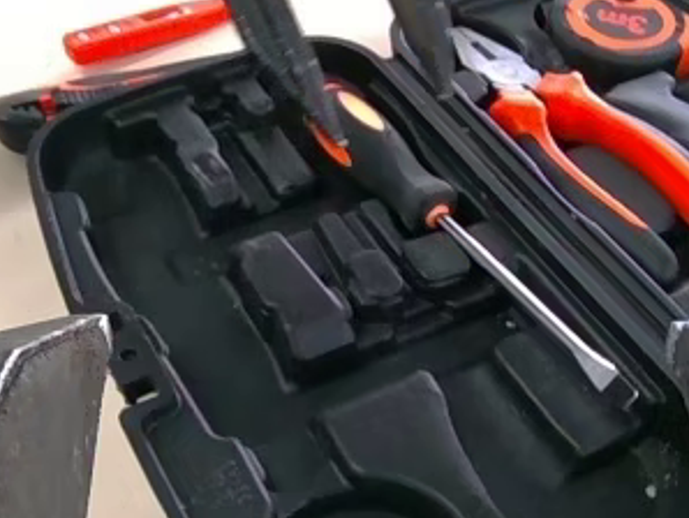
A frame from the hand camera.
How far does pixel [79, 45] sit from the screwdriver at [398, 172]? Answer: Approximately 15.8 cm.
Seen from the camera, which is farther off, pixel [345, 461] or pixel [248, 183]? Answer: Pixel [248, 183].
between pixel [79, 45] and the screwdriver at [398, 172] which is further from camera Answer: Pixel [79, 45].
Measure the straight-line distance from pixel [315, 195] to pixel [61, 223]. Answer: Approximately 8.3 cm.
